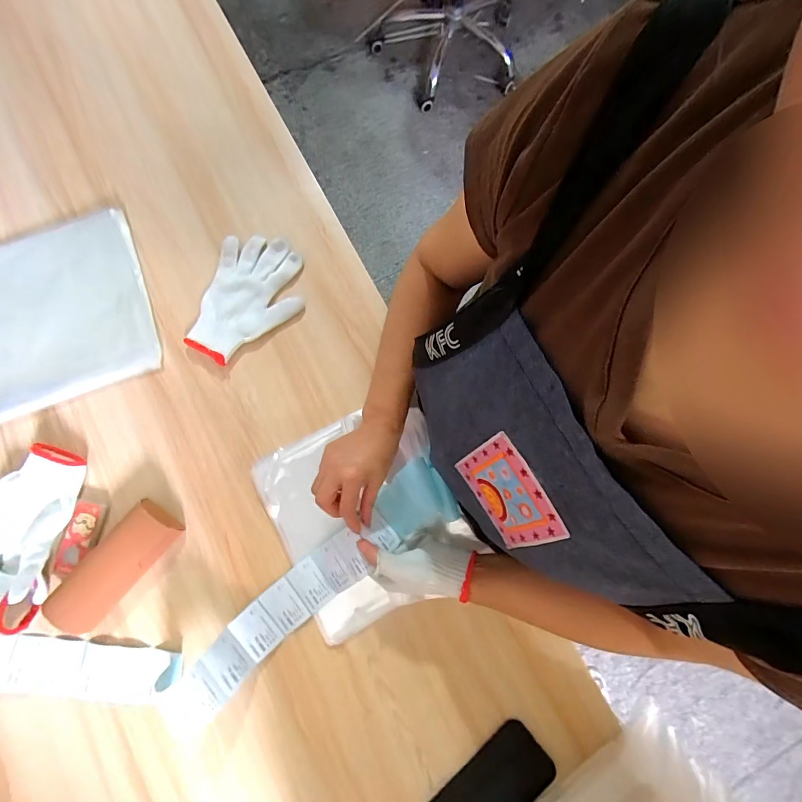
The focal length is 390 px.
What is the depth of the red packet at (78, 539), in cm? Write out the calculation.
Endpoints: (96, 503), (60, 579)
Real size ~ 10.6 cm
Apparent size = sqrt((96 - 60)**2 + (579 - 503)**2) = 84 px
Depth = focal length * real size / apparent size = 390 * 10.6 / 84 = 49.2 cm
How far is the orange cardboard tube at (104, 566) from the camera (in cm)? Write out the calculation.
Endpoints: (166, 510), (56, 629)
Real size ~ 19.7 cm
Apparent size = sqrt((166 - 56)**2 + (629 - 510)**2) = 162 px
Depth = focal length * real size / apparent size = 390 * 19.7 / 162 = 47.4 cm
